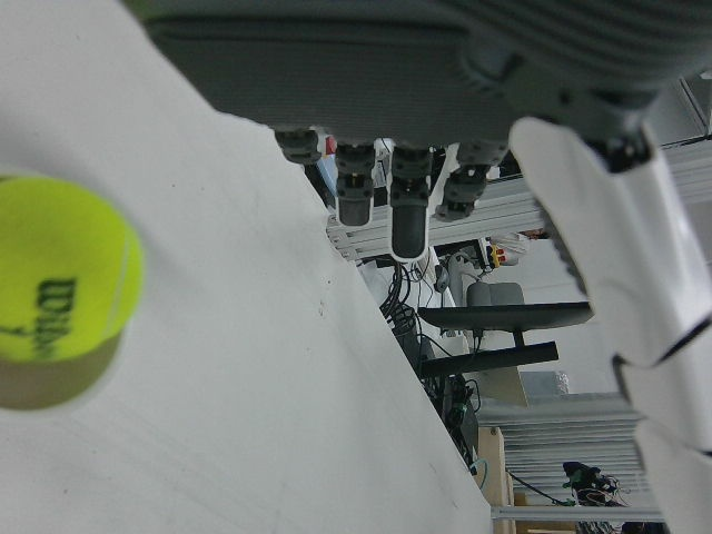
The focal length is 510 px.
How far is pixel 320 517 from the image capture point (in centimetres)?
58.4

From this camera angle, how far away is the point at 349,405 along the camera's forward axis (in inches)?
27.42

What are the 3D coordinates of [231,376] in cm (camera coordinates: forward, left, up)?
(46.1, 11.3, -10.0)

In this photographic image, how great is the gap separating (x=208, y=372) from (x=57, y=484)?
0.149m

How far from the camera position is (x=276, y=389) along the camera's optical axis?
529 millimetres

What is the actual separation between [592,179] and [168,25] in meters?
0.069

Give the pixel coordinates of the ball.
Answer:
(61, 289)

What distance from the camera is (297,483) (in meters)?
0.545

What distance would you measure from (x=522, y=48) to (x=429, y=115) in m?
0.023

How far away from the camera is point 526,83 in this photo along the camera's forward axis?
7.4 centimetres

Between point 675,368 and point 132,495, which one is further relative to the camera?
point 132,495

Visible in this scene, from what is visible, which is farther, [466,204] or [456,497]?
[456,497]

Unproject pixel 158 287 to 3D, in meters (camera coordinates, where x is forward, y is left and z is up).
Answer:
(0.390, 0.151, -0.017)

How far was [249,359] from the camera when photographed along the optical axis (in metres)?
0.490

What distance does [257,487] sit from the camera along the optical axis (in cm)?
47.8

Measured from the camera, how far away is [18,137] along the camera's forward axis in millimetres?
297

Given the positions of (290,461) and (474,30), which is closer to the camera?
(474,30)

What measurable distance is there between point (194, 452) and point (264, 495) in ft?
0.376
